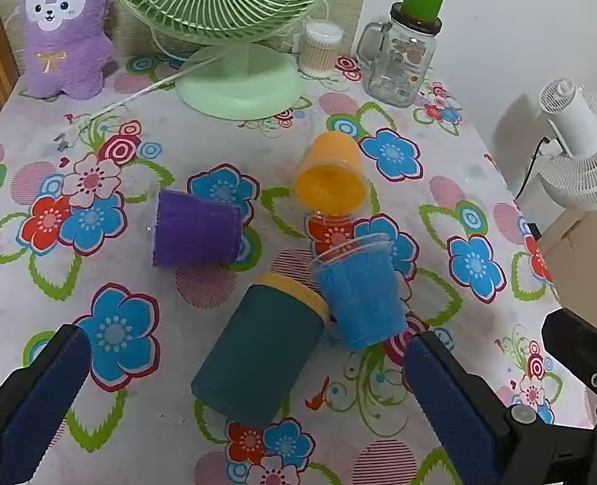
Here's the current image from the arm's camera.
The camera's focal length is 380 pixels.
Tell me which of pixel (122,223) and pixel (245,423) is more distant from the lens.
Pixel (122,223).

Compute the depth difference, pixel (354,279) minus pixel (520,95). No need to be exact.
-44 cm.

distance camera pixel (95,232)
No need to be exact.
34 cm.

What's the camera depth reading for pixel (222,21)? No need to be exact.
31 cm.

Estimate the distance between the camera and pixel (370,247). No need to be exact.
31 cm.

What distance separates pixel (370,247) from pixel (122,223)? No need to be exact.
24 cm.

